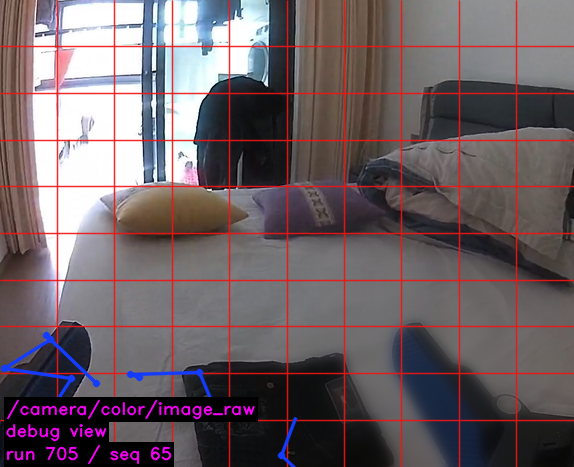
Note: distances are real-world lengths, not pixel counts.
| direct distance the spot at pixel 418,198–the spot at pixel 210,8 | 2.42 m |
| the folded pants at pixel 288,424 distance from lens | 0.44 m |
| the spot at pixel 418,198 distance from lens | 1.31 m |
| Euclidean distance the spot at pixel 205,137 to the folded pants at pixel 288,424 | 2.14 m |
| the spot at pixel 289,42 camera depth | 2.86 m |
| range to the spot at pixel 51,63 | 2.27 m |
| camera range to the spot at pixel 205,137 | 2.32 m |
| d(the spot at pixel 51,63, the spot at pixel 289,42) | 2.01 m |
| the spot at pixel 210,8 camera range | 2.60 m |
